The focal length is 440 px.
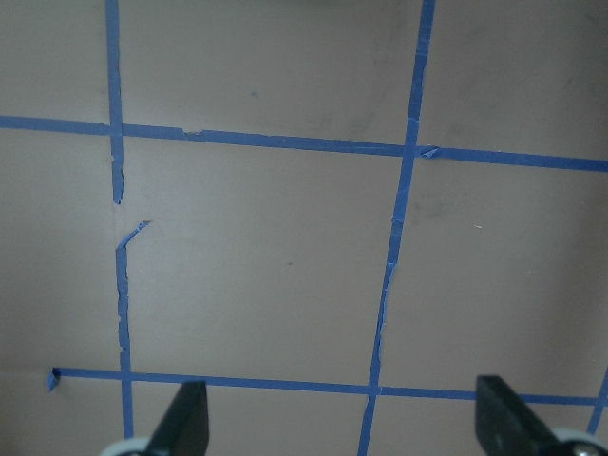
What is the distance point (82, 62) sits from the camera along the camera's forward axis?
0.343m

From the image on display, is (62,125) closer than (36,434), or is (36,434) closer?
(62,125)

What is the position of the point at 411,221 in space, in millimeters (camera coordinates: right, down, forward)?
(93, -7, 385)

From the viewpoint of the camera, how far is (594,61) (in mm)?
348

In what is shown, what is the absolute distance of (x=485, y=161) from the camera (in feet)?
1.216

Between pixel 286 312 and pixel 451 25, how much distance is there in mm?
277

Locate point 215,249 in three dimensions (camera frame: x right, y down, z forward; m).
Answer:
(-0.080, 0.018, 0.390)

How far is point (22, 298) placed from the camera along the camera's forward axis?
40.2 cm

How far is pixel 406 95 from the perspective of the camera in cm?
35.4

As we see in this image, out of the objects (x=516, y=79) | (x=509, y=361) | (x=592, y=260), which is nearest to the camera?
(x=516, y=79)

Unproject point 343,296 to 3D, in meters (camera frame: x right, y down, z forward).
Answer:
(0.035, 0.062, 0.406)

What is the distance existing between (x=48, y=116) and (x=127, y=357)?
0.227 meters

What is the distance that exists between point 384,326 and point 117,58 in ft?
1.060

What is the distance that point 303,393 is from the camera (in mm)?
437

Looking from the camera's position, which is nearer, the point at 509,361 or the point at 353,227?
the point at 353,227

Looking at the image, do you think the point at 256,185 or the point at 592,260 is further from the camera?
the point at 592,260

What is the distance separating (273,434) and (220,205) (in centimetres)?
24.5

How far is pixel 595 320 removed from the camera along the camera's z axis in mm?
417

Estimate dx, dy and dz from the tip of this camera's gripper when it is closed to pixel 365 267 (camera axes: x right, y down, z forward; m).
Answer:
(0.042, -0.024, 0.237)

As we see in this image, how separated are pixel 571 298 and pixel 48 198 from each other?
0.477 metres

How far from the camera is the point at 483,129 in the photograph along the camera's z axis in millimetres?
363

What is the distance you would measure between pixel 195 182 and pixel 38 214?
0.139m

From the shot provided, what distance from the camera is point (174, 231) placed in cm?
38.5

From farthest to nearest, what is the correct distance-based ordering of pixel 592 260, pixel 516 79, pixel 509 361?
pixel 509 361
pixel 592 260
pixel 516 79

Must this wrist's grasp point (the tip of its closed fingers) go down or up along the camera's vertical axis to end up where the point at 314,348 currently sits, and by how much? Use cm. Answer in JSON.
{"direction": "down", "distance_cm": 5.6}

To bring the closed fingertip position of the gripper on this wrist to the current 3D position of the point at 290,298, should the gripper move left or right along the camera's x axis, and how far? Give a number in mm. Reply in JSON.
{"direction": "left", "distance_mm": 26}

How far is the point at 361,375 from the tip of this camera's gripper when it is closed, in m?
0.287
